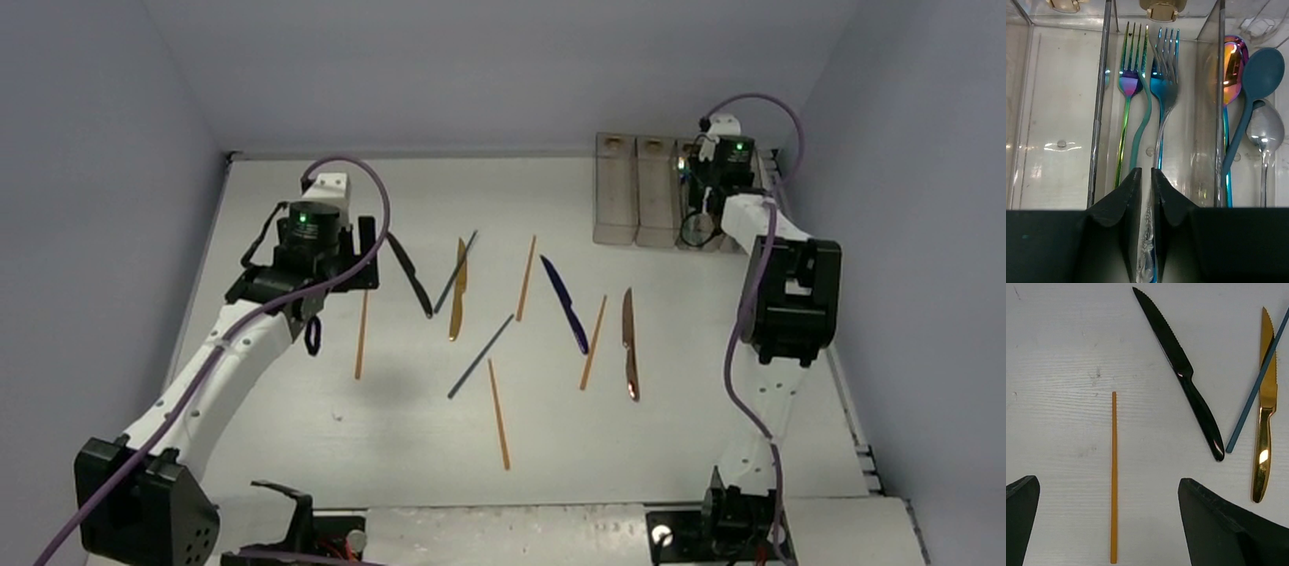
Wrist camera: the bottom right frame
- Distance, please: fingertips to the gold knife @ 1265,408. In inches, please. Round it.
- Roughly 10 in.
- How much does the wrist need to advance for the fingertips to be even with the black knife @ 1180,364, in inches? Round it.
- Estimated 8 in.
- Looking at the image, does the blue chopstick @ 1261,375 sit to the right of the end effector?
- yes
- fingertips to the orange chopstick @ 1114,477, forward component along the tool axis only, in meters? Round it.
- The orange chopstick @ 1114,477: 0.10 m.
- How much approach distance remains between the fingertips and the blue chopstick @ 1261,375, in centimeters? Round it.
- About 18 cm, forward only.
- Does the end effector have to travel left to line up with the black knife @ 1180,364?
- no
